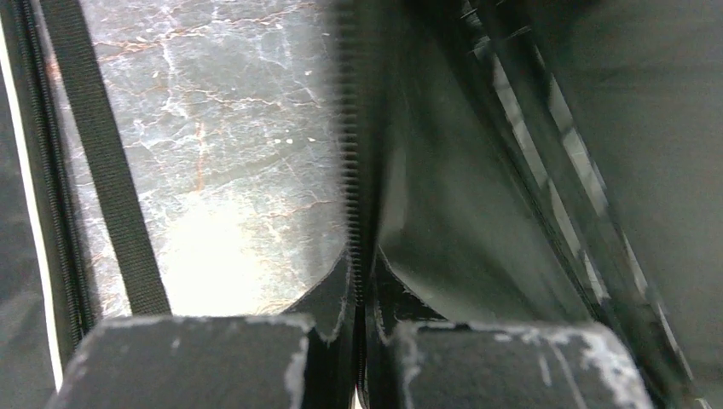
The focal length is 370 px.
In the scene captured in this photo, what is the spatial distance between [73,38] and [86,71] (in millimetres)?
19

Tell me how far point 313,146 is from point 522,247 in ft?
0.53

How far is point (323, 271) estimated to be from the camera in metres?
0.23

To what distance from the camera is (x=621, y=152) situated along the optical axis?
279 millimetres

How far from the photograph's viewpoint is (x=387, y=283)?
10.0 centimetres

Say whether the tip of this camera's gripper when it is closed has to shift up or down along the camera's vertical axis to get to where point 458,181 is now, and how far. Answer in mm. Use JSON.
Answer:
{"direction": "up", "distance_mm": 36}

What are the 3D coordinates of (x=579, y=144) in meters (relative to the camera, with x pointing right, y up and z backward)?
(0.157, 0.045, -0.271)

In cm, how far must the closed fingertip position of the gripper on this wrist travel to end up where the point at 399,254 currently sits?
10.0

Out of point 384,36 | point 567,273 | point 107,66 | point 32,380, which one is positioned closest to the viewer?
point 32,380

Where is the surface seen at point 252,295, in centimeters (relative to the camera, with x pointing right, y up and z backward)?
(-6.9, -5.4, -22.1)

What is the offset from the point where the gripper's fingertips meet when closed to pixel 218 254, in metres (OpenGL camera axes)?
(-0.086, -0.010, -0.068)

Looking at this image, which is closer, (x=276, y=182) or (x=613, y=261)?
(x=276, y=182)

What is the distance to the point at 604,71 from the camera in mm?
276

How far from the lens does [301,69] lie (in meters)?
0.23

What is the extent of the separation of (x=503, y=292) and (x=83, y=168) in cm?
27.1

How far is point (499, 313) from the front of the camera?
0.835 ft

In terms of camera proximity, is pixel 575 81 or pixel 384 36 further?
pixel 575 81

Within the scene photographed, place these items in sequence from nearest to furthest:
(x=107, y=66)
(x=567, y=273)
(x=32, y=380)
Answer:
(x=32, y=380)
(x=107, y=66)
(x=567, y=273)

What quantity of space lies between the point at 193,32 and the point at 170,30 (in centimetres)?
1.3

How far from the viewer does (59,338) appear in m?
0.19

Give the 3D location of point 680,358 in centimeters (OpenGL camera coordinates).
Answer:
(24.0, -11.7, -28.0)

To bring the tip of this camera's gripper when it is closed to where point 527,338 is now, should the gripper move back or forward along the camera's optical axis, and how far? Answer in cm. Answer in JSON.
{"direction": "back", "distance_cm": 11.7}

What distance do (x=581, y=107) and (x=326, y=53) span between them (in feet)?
0.63

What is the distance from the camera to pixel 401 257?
246mm

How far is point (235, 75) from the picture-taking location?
22.2 centimetres

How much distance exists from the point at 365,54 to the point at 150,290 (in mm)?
195

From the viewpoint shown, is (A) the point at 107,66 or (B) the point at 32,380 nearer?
(B) the point at 32,380
